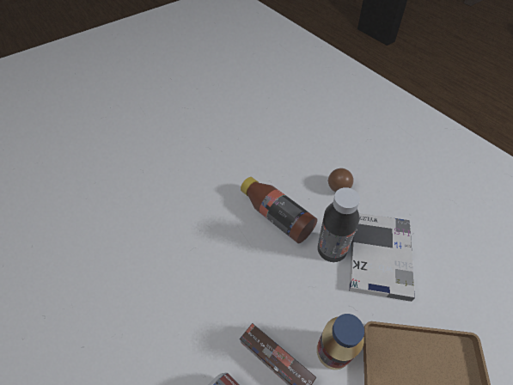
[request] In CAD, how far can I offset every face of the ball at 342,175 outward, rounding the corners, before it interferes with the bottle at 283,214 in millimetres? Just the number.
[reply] 69
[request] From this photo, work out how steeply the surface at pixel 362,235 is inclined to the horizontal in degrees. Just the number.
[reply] 0
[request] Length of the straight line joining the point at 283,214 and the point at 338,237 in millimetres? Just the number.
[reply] 94
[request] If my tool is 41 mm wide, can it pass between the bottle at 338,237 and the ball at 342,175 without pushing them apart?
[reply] yes
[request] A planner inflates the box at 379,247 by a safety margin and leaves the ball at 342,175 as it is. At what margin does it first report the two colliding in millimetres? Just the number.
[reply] 41
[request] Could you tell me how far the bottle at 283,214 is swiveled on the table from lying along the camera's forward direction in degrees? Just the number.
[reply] 40
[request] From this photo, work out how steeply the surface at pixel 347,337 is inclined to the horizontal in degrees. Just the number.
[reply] 0
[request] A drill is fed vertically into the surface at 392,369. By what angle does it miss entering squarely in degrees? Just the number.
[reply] 0
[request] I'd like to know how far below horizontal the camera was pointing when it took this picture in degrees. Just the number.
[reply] 53
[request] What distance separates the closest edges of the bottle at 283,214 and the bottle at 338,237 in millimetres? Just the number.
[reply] 17
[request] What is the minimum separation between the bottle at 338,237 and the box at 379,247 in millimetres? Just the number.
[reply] 5
